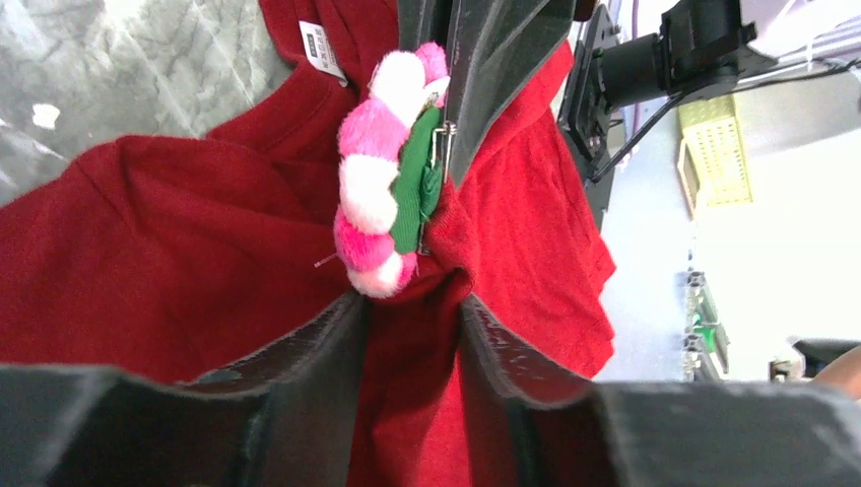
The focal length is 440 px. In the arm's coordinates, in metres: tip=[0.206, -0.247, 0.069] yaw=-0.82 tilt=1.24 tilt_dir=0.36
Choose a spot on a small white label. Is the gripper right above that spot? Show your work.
Small white label: pixel (318, 48)
Going straight down, the gripper lands at: (311, 302)
Gap right in the picture ≈ -0.011 m
Gap up in the picture ≈ 0.111 m
Picture right, in the arm's axes = (cos(yaw), sin(yaw)) = (cos(-0.82), sin(-0.82)) = (0.682, -0.731)
Picture up, in the arm's axes = (-sin(yaw), cos(yaw)) = (0.731, 0.682)
Move = gap right · picture right + gap up · picture up = -0.011 · (0.682, -0.731) + 0.111 · (0.731, 0.682) = (0.074, 0.084) m
Target = tip + move = (0.206, -0.247) + (0.074, 0.084) = (0.280, -0.163) m
Length of the move = √(0.074² + 0.084²) = 0.112 m
Lined up (within 0.02 m)? 0.112 ≥ 0.02, so no
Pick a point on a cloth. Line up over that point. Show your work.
Cloth: pixel (162, 248)
Going straight down, the gripper lands at: (311, 302)
Gap right in the picture ≈ -0.065 m
Gap up in the picture ≈ 0.013 m
Picture right, in the arm's axes = (cos(yaw), sin(yaw)) = (cos(-0.82), sin(-0.82)) = (0.682, -0.731)
Picture up, in the arm's axes = (-sin(yaw), cos(yaw)) = (0.731, 0.682)
Move = gap right · picture right + gap up · picture up = -0.065 · (0.682, -0.731) + 0.013 · (0.731, 0.682) = (-0.035, 0.056) m
Target = tip + move = (0.206, -0.247) + (-0.035, 0.056) = (0.171, -0.191) m
Length of the move = √((-0.035)² + 0.056²) = 0.066 m
Lined up before moving (within 0.02 m)? 0.066 ≥ 0.02, so no
